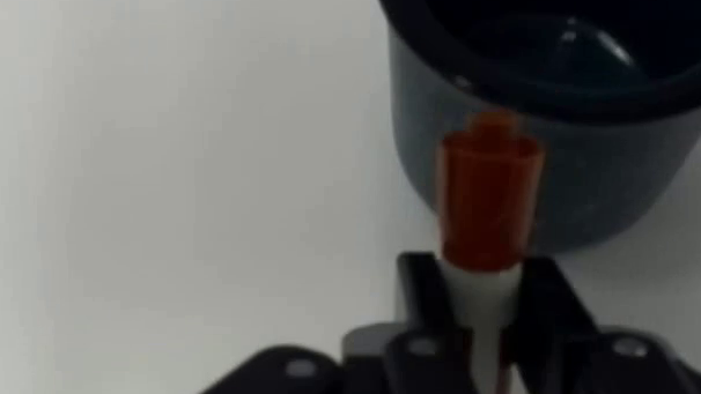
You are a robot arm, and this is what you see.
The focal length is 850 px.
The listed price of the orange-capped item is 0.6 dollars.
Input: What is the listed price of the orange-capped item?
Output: 0.6 dollars
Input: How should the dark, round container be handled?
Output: It should be grasped gently by its rim or side and kept upright to avoid tipping it over.
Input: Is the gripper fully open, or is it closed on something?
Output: Closed on an object
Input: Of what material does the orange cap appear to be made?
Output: Translucent plastic
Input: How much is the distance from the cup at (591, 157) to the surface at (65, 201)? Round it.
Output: Estimated: 18 centimetres.
